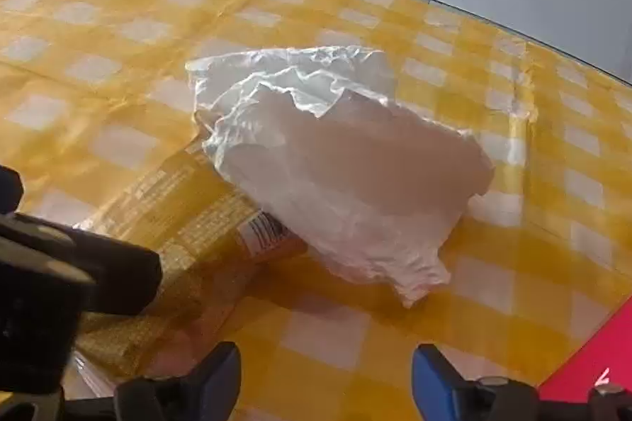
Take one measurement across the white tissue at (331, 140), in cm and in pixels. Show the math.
Real size ≈ 13.6 cm
Edge pixels: (232, 54), (445, 239)
Apparent size = √((445 − 232)² + (239 − 54)²) = 282 px
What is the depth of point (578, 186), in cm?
31.8
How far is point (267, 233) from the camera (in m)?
0.20
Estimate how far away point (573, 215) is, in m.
0.30
